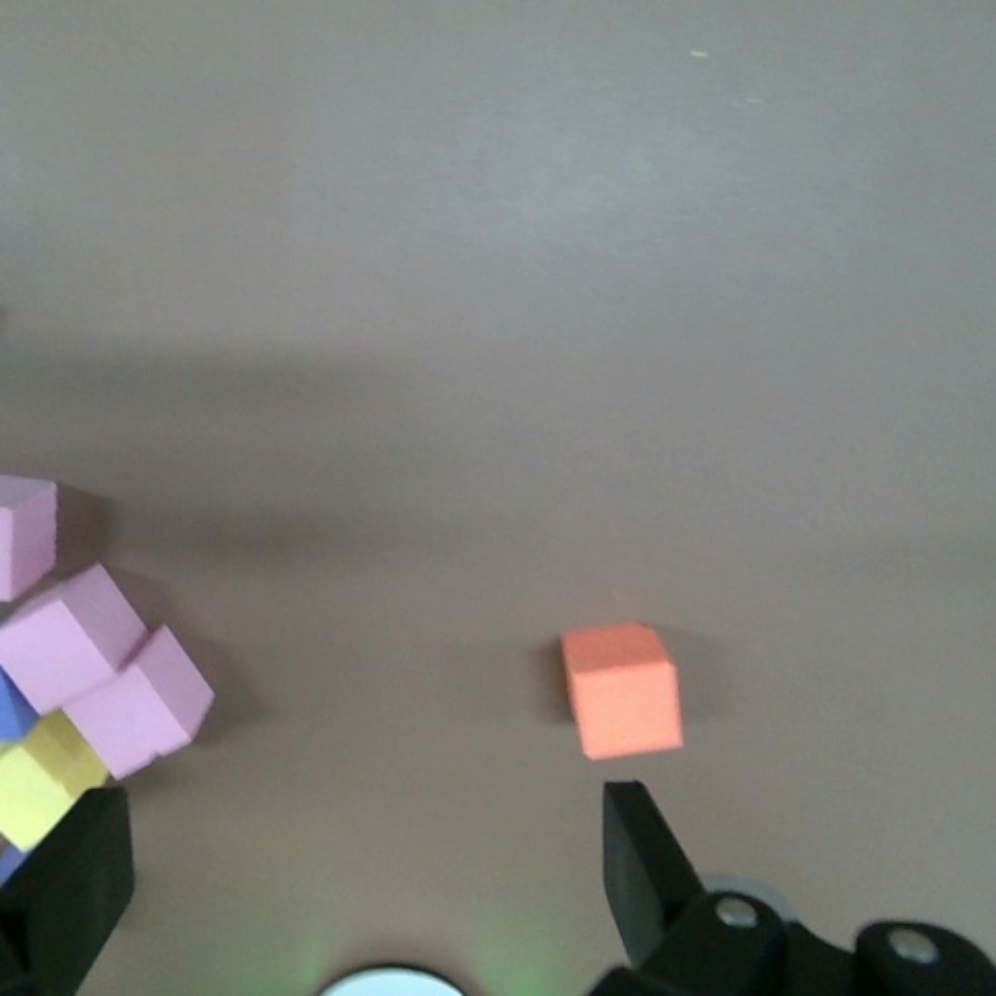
- The gripper tips — how far from the freed pink block @ x=77, y=631?
(1) 38.0 cm
(2) 127.4 cm
(3) 56.9 cm
(4) 85.1 cm
- 1
